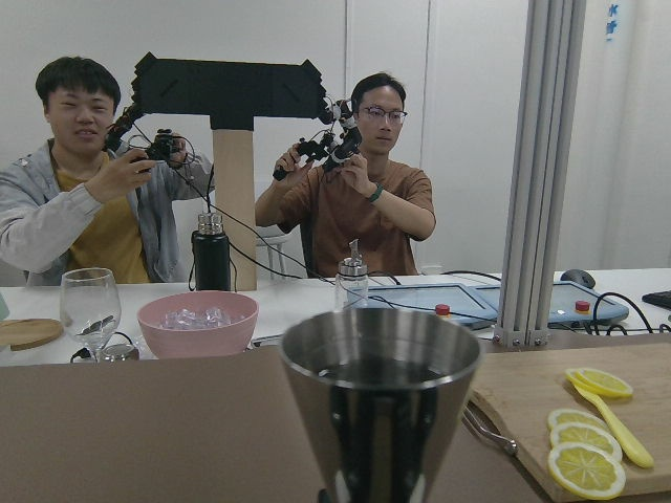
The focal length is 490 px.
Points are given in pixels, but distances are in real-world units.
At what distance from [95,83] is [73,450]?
1006mm

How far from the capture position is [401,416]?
14.4 centimetres

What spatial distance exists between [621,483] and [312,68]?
1.012 meters

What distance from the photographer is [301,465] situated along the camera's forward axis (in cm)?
42.4

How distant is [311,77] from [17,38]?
1.734 m

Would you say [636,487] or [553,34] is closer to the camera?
[636,487]

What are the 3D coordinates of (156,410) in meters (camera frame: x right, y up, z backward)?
(-0.186, -0.162, -0.506)

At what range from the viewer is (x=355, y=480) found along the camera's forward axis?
0.149 meters

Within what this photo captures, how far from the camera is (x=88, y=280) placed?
25.23 inches

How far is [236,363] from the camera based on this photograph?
61.1 cm

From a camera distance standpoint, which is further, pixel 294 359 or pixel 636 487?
pixel 636 487

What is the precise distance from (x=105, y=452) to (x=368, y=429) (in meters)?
0.384

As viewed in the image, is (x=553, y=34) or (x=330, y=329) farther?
(x=553, y=34)

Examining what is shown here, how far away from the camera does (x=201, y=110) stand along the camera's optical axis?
1.125 m

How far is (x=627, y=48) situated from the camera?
240.3cm

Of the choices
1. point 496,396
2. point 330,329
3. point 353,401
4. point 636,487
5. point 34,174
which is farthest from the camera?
point 34,174

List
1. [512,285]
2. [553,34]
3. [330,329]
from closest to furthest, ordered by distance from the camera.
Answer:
[330,329]
[553,34]
[512,285]

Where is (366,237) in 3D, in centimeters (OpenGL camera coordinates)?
(10.2, 5.7, -164.4)

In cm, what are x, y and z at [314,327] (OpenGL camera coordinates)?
(-1.1, -3.6, -23.7)

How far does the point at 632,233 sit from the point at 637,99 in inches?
25.80

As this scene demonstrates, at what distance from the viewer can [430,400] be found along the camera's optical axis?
148 mm

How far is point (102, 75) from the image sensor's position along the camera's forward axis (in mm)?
1196

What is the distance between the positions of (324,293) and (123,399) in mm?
733
